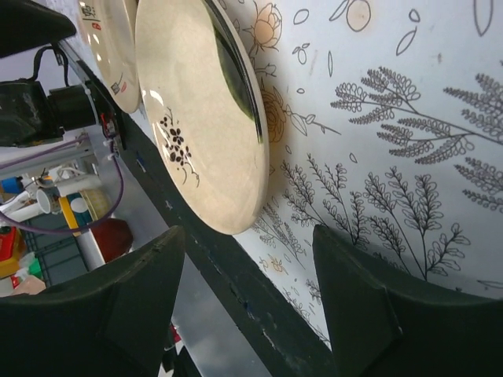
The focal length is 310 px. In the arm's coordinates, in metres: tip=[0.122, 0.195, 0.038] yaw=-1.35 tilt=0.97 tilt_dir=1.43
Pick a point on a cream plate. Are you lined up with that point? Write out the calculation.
Cream plate: pixel (200, 88)
Going straight down, the gripper lands at: (293, 210)
Error right in the picture ≈ -0.089 m
Error up in the picture ≈ 0.046 m
Picture right, in the arm's axes = (cos(yaw), sin(yaw)) = (cos(-1.35), sin(-1.35)) = (0.219, -0.976)
Picture up, in the arm's axes = (-sin(yaw), cos(yaw)) = (0.976, 0.219)
Move = error right × picture right + error up × picture up = -0.089 × (0.219, -0.976) + 0.046 × (0.976, 0.219) = (0.025, 0.097) m
New position = tip + move = (0.122, 0.195) + (0.025, 0.097) = (0.147, 0.292) m
Distance to move = √(0.025² + 0.097²) = 0.100 m
Lined up (within 0.02 m)? 0.100 ≥ 0.02, so no
